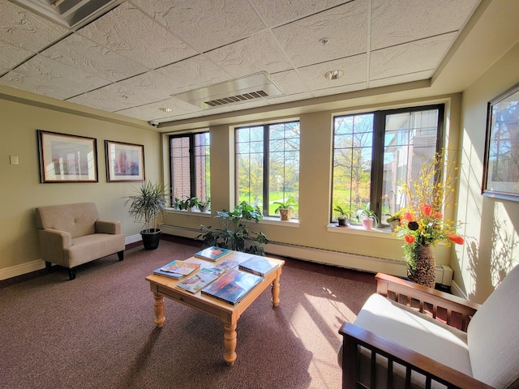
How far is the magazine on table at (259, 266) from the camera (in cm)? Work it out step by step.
Opposite edges: (239, 266), (279, 263)
True span ≈ 38.3 cm
Apparent span = √((279 − 239)² + (266 − 263)²) = 40 px
Focal length ≈ 210 px
Distance from the camera = focal length × true span ÷ apparent span = 210 × 38.3 ÷ 40 = 201.1 cm
